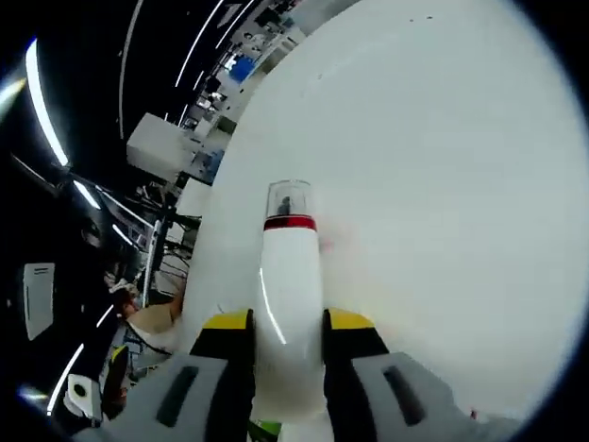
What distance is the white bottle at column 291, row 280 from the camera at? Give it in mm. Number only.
98
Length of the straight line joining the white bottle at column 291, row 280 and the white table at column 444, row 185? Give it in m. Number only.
0.104
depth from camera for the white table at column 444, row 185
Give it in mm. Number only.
92
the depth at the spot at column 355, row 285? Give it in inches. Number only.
4.7
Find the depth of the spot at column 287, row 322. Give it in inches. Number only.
3.4
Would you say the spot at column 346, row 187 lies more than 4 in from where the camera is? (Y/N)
Y
